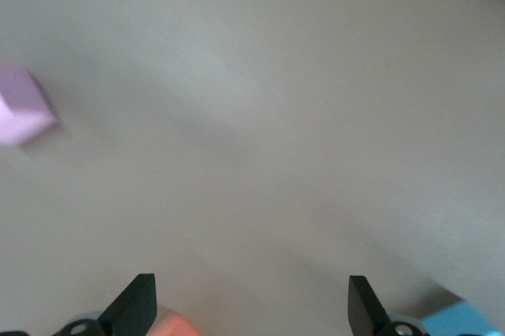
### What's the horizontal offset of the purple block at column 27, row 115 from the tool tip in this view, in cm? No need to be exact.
left: 25 cm

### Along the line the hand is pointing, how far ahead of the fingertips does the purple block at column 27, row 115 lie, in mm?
185 mm

